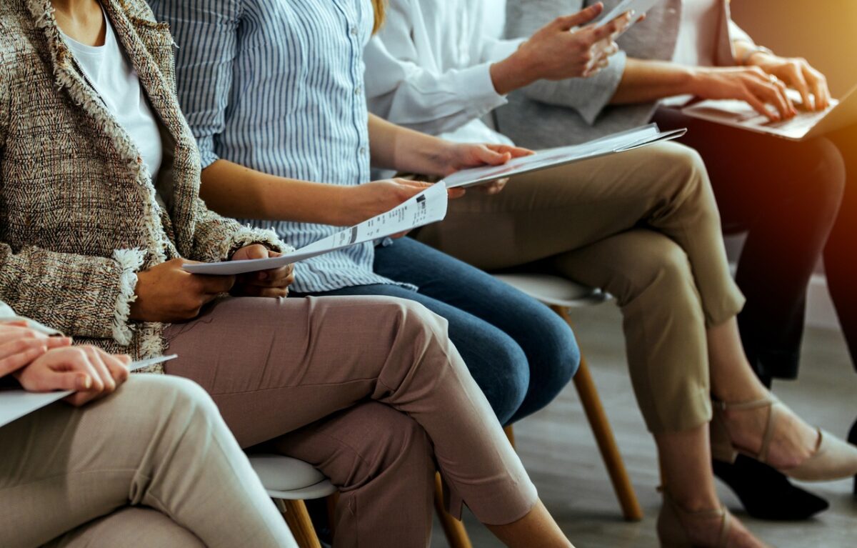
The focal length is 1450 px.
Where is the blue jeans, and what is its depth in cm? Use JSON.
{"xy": [483, 325], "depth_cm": 184.7}
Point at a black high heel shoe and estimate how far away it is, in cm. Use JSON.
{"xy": [768, 491], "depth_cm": 229.8}
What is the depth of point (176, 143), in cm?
171.5
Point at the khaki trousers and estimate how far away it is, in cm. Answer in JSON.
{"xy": [618, 256], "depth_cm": 211.8}
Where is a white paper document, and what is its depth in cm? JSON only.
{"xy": [348, 238], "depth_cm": 155.6}
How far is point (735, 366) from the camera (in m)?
2.14
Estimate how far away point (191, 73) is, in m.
1.82
